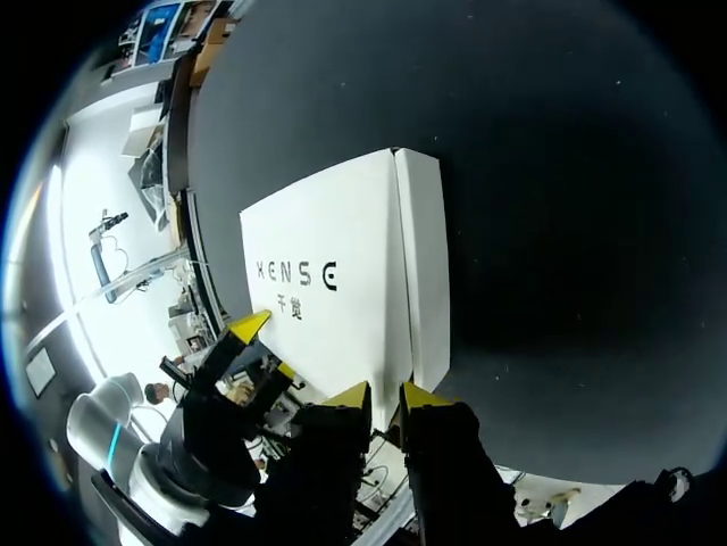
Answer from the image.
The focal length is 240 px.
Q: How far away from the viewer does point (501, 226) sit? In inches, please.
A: Roughly 4.4 in.
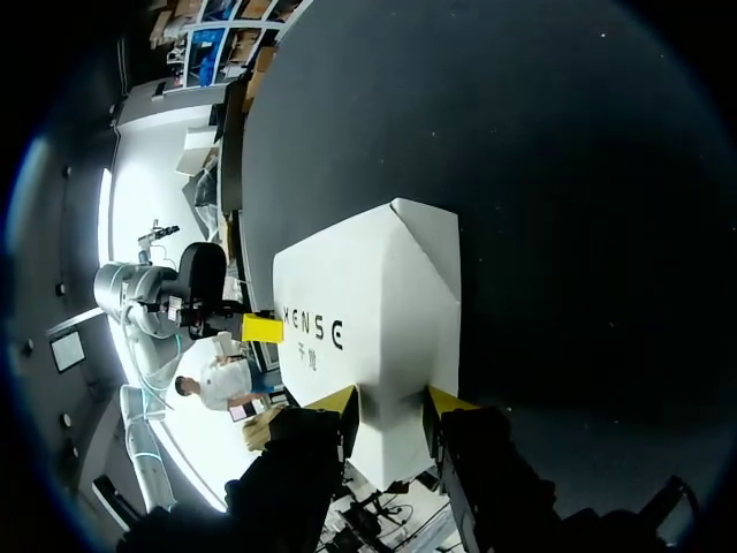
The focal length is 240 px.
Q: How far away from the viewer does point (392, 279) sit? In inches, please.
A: Roughly 3.7 in.
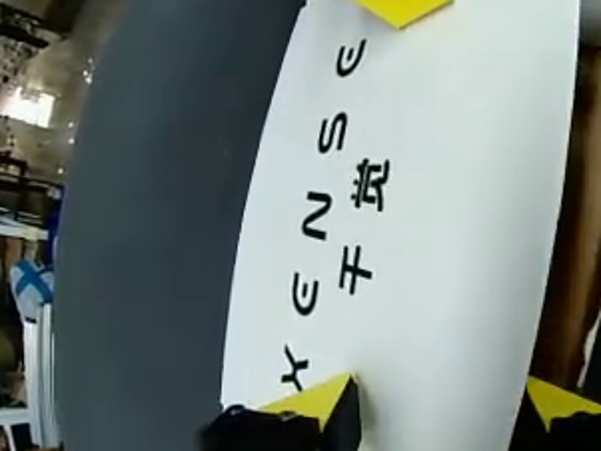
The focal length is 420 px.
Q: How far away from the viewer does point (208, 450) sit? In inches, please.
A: Roughly 2.9 in.
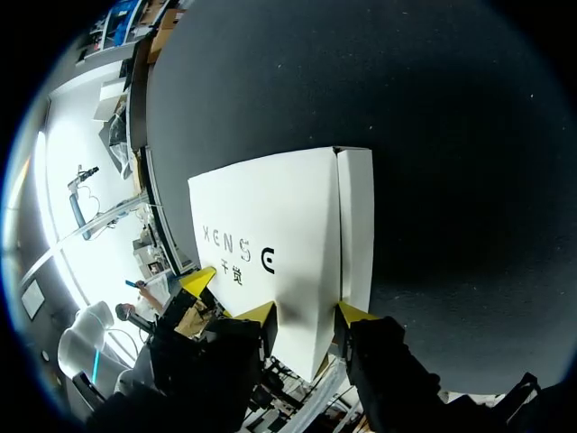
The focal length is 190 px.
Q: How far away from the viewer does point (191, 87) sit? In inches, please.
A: Roughly 7.7 in.
